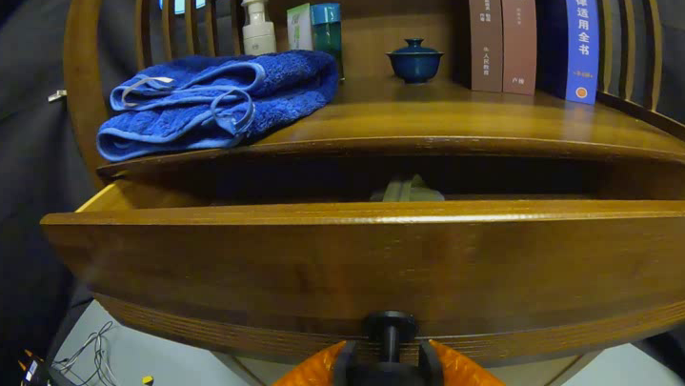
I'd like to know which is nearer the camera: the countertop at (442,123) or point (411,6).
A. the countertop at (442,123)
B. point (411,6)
A
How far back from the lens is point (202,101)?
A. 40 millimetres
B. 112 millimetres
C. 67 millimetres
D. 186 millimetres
D
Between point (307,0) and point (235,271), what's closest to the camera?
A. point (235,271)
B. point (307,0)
A
